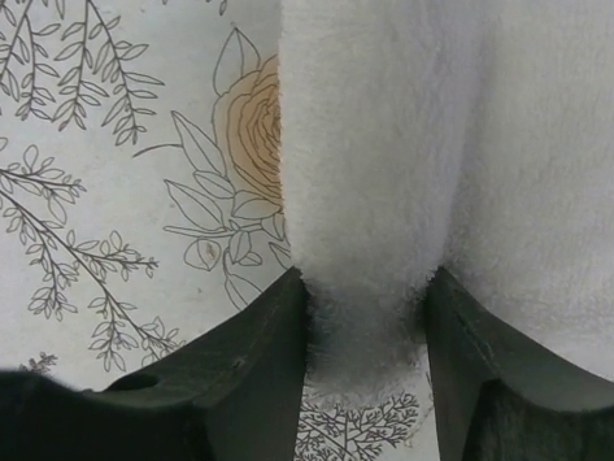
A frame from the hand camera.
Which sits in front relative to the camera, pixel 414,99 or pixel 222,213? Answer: Pixel 414,99
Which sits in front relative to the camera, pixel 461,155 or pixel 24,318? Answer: Pixel 461,155
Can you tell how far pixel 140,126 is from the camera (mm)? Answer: ~139 mm
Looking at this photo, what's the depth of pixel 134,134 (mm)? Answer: ~140 mm
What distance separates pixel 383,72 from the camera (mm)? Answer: ~125 mm
